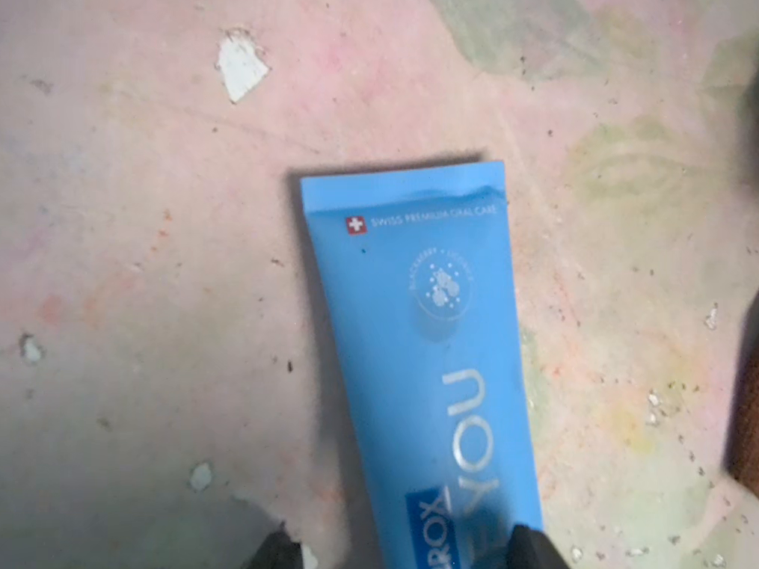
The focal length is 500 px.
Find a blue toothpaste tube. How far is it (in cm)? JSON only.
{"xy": [406, 231], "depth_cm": 9.7}
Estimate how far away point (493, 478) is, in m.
0.10
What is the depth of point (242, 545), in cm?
9.6
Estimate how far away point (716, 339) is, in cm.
14.2
